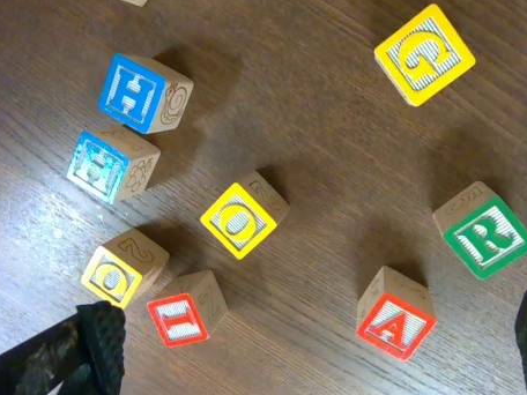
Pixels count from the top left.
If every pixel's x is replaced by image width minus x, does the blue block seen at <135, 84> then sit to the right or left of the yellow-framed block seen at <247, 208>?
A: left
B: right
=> B: right
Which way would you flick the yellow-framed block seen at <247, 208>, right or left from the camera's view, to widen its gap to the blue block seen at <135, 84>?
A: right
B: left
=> A: right
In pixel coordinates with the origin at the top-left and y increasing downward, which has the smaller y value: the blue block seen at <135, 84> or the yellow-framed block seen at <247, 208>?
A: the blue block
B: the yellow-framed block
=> A: the blue block
